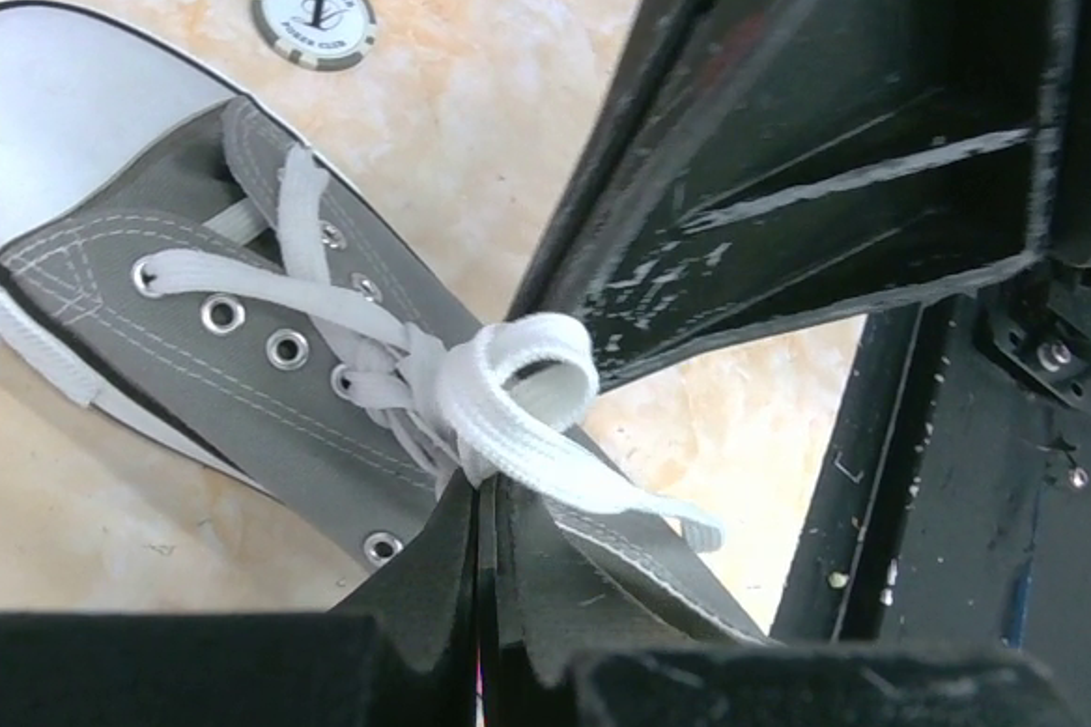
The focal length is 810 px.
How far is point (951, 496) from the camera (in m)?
0.318
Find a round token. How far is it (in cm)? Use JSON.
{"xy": [312, 14], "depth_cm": 25.9}
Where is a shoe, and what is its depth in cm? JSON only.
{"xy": [169, 253], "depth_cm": 16.8}
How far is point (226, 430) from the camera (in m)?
0.177
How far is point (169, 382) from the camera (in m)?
0.175
